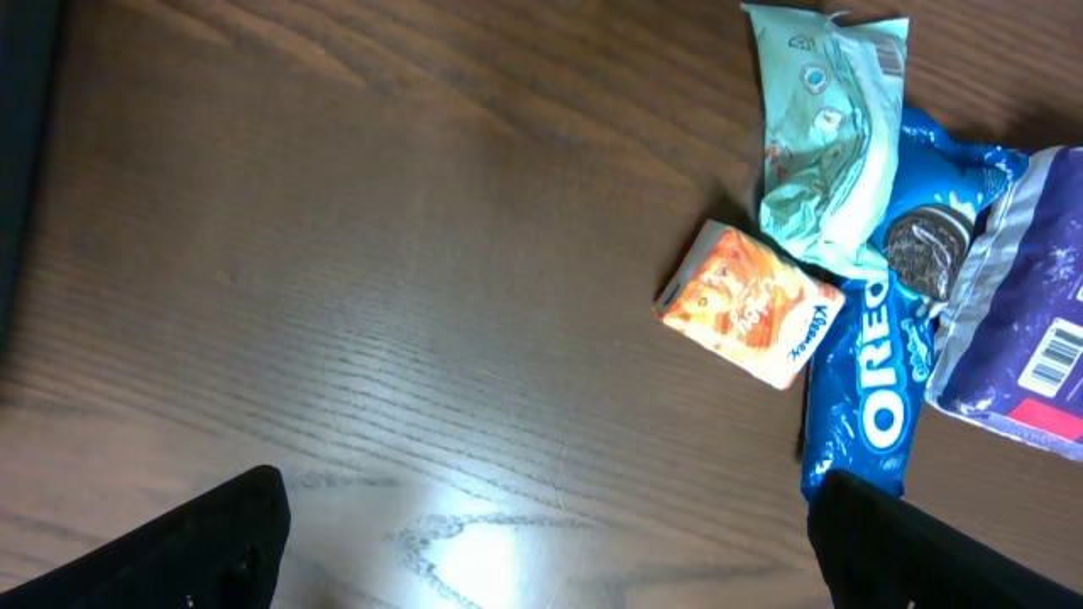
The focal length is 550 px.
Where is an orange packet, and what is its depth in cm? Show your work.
Location: (742, 303)
Edges: (682, 265), (817, 346)
Size in the image = √((817 - 682)² + (346 - 265)²) = 157 px
True size ≈ 7.3 cm
Distance from the camera = focal length × true size / size in the image = 550 × 7.3 / 157 = 25.6 cm
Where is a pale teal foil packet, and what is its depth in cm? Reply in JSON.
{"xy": [833, 66], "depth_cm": 22.9}
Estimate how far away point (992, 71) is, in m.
0.269
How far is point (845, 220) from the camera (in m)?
0.230
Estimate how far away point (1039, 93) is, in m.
0.273
